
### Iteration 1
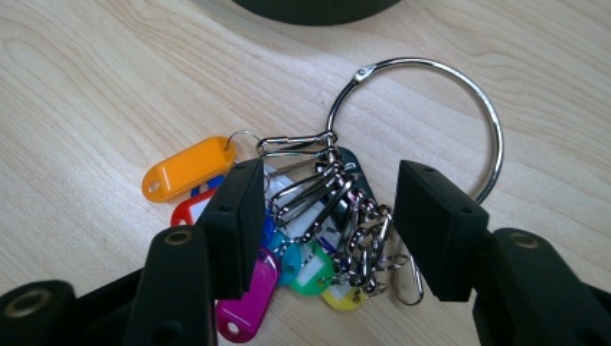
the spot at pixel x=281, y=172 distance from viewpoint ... 14.9 cm

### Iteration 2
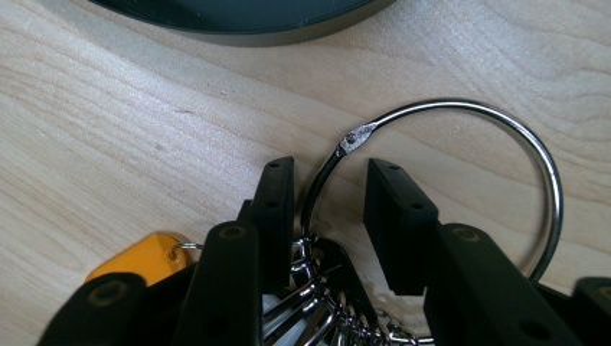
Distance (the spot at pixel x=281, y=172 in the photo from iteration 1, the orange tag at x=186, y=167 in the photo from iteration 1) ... 4.4 cm
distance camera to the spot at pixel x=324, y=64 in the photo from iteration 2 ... 9.8 cm
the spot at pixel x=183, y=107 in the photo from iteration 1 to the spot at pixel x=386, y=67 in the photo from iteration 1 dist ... 10.6 cm
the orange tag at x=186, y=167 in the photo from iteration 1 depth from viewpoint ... 14.6 cm
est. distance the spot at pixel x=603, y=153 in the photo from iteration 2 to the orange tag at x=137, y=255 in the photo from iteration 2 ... 16.3 cm
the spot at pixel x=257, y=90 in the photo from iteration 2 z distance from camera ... 10.1 cm
